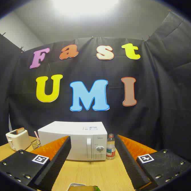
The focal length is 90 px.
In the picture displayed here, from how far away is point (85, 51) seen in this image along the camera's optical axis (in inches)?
35.08

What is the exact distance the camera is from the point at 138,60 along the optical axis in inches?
33.00

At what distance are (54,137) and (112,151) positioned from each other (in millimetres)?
339

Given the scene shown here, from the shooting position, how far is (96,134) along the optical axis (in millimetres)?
422

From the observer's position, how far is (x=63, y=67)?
875 millimetres

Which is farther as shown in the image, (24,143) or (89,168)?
(24,143)

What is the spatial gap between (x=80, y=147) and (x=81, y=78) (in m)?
0.656

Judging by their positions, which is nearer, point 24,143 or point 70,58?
point 24,143

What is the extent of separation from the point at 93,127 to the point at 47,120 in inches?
20.19

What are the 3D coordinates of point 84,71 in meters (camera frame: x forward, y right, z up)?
(0.854, -0.099, 0.264)

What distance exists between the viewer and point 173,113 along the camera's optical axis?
56.6cm

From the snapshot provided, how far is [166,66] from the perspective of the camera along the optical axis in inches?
25.34

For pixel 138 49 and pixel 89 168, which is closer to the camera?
pixel 89 168

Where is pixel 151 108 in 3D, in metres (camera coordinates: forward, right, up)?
(0.738, 0.521, -0.125)

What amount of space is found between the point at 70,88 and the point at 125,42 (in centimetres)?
88.2

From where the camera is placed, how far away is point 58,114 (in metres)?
0.799

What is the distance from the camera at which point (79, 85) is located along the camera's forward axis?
833mm
